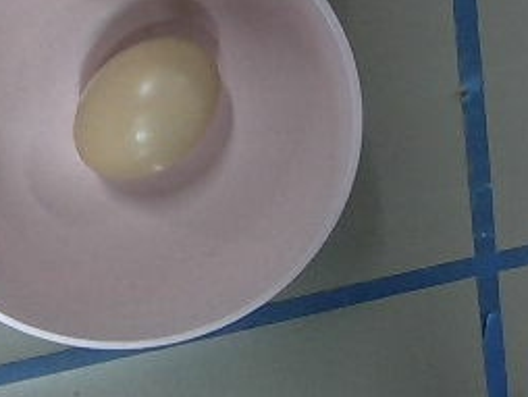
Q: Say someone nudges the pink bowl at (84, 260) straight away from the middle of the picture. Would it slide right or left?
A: Left.
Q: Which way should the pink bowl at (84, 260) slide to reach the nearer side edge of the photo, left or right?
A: Left.
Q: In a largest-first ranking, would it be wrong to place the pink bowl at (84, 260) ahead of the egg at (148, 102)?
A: No.
